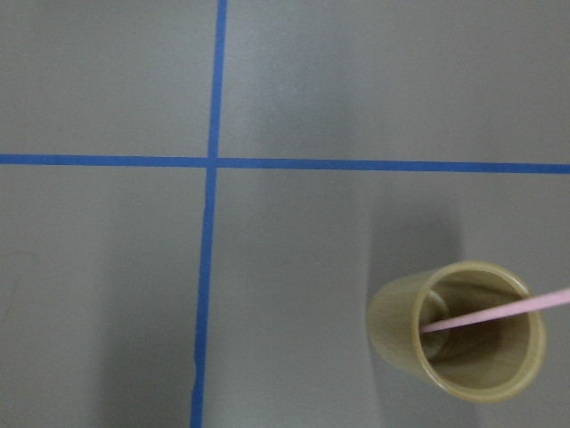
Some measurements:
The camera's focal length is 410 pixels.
Question: Relative to the camera, is pixel 523,193 farther off than pixel 511,283? Write 1 for yes and 0 for no.
Answer: 1

Question: What distance separates pixel 511,283 from pixel 44,152? [inches] Reply in plain English.
Answer: The Euclidean distance from pixel 511,283 to pixel 44,152 measures 16.1in.

Question: Pixel 44,152 — depth? [inches] Reply in plain English.
Answer: In camera coordinates, pixel 44,152 has a depth of 15.5in.

Question: Say which is more distant from the camera: pixel 504,273 or pixel 536,51. Reply in plain English.
Answer: Of pixel 504,273 and pixel 536,51, the one sitting further away is pixel 536,51.

Question: More than 20in between the camera and pixel 440,305? Write 1 for yes and 0 for no.
Answer: 0

Question: Tell me how far into the scene pixel 451,188 sits, measured from the camera. [inches] Reply in plain English.
Answer: The estimated depth of pixel 451,188 from the camera is 15.7in.

Question: What's the as-the-crow-flies distance from pixel 536,51 to pixel 523,193? [inches] Reply in plain English.
Answer: The distance separating pixel 536,51 and pixel 523,193 is roughly 6.3in.

